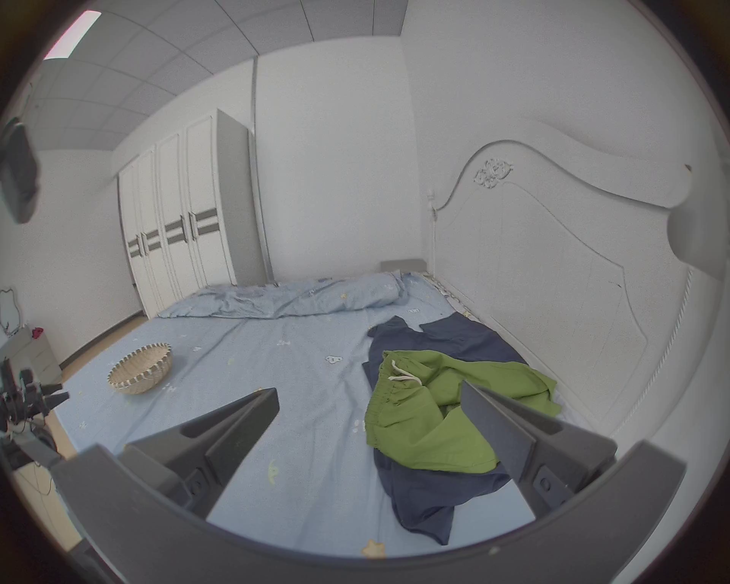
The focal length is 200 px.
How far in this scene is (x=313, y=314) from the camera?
899mm

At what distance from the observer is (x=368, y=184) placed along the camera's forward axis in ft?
5.427

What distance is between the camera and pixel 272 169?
159.3 cm

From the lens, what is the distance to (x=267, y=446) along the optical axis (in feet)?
1.033

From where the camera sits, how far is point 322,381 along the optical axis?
0.498 m

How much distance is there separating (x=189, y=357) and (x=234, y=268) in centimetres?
101.2

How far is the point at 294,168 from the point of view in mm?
1599

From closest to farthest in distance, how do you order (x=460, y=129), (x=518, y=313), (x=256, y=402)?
(x=256, y=402), (x=518, y=313), (x=460, y=129)

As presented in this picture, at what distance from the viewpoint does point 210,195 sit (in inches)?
47.06

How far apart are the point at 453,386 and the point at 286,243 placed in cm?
188.1

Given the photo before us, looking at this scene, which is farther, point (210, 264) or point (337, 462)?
point (210, 264)

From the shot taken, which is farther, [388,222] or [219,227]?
[388,222]

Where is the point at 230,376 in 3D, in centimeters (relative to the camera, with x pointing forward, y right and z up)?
(51.2, -41.2, -25.8)

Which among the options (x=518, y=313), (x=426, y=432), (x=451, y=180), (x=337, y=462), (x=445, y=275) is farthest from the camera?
(x=445, y=275)

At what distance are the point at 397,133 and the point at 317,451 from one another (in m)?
2.135

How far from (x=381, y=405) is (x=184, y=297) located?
2122 millimetres

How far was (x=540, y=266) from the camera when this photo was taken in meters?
0.394

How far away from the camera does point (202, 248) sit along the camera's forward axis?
4.372ft

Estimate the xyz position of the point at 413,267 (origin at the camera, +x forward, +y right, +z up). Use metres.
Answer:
(1.562, 0.398, 0.204)

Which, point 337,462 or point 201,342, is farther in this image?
point 201,342

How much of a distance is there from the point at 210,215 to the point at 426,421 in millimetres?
1826

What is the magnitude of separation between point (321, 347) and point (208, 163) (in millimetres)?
1663

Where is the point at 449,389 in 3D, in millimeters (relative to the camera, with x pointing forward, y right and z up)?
(378, 183, -206)
